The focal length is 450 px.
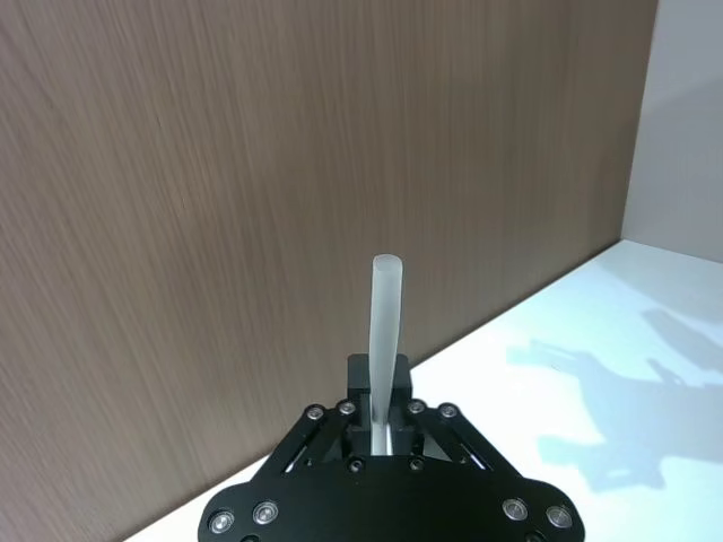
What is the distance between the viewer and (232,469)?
1.234 feet

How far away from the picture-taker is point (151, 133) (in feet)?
0.838

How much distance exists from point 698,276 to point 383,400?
2.028 ft

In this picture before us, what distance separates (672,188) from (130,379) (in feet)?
2.274

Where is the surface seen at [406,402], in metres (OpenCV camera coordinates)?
(0.016, 0.045, 0.155)

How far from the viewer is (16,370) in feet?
0.830

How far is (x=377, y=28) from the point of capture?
320 millimetres

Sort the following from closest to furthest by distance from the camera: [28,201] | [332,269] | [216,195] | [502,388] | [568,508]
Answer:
[568,508]
[28,201]
[216,195]
[332,269]
[502,388]

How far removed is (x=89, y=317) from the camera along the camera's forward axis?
0.267 meters

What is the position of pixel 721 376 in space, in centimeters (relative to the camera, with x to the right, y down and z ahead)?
(34.7, 10.0, 42.4)

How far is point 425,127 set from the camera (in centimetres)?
37.9

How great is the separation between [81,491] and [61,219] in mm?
191

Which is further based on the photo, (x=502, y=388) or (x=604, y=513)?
(x=502, y=388)

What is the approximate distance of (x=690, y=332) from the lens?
1.596 feet

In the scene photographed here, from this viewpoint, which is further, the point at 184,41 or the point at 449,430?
the point at 184,41

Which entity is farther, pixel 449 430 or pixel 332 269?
pixel 332 269

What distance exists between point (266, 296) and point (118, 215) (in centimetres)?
11.9

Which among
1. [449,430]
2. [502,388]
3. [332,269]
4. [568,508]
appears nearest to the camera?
[568,508]

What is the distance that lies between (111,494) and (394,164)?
0.330m

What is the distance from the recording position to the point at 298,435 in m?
0.140

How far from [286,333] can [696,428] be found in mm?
351

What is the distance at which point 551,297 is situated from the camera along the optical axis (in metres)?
0.571

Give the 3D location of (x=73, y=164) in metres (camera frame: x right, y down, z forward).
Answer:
(-0.154, -0.059, 0.237)
